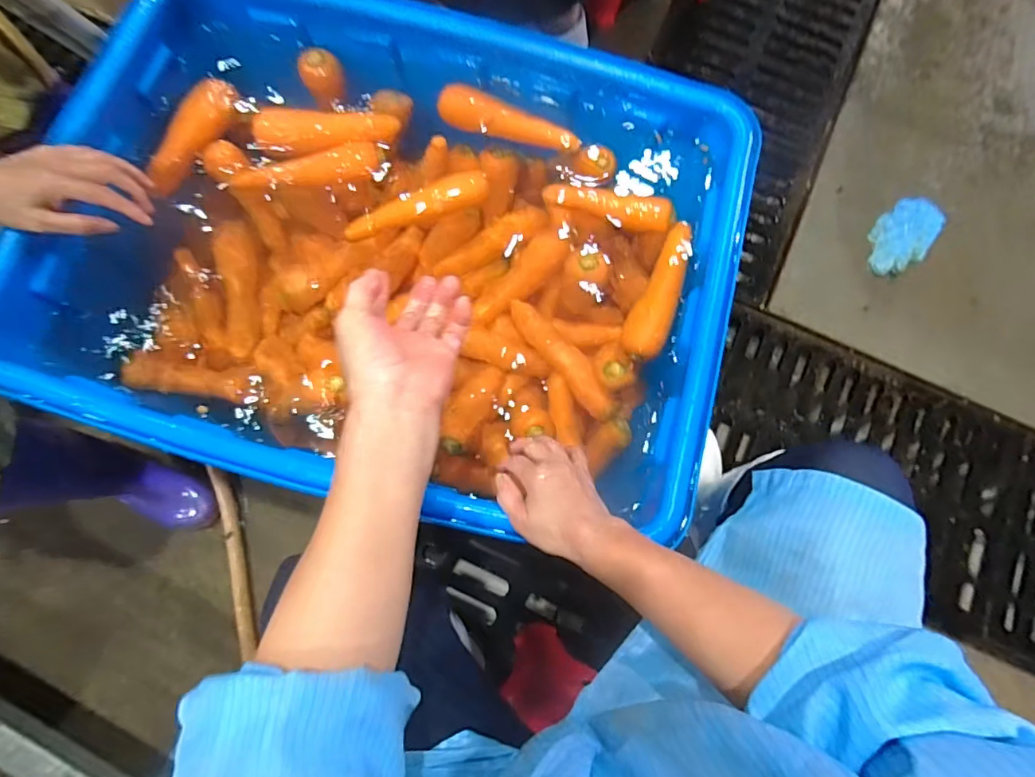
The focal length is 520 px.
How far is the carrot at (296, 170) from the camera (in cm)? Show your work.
Edge pixels: (229, 186), (383, 151)
Real size ≈ 18.8 cm
Size in pixels = √((383 - 229)² + (186 - 151)²) = 158 px
Depth = focal length × real size / size in pixels = 520 × 18.8 / 158 = 61.9 cm
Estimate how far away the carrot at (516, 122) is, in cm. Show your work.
Edge pixels: (437, 97), (578, 149)
Real size ≈ 18.5 cm
Size in pixels = √((578 - 437)² + (149 - 97)²) = 150 px
Depth = focal length × real size / size in pixels = 520 × 18.5 / 150 = 64.1 cm
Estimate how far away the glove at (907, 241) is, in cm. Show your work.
Edge pixels: (927, 198), (877, 276)
Real size ≈ 17.1 cm
Size in pixels = √((927 - 877)² + (276 - 198)²) = 93 px
Depth = focal length × real size / size in pixels = 520 × 17.1 / 93 = 95.6 cm
